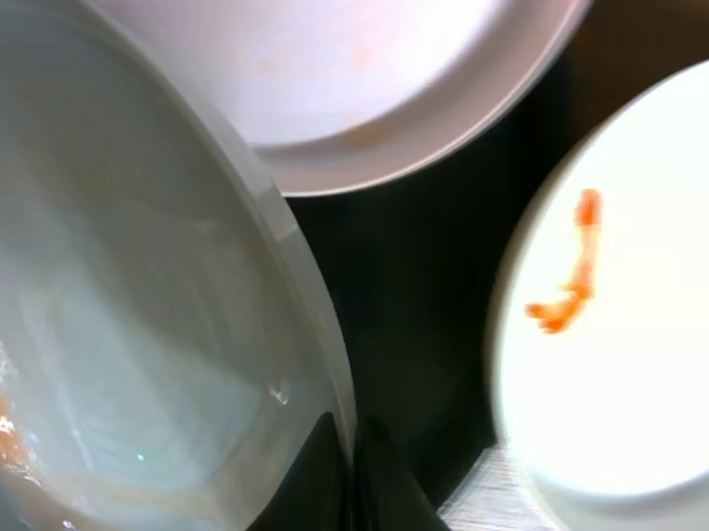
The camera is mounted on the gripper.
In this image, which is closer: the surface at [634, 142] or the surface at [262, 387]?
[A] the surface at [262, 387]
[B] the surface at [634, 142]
[A] the surface at [262, 387]
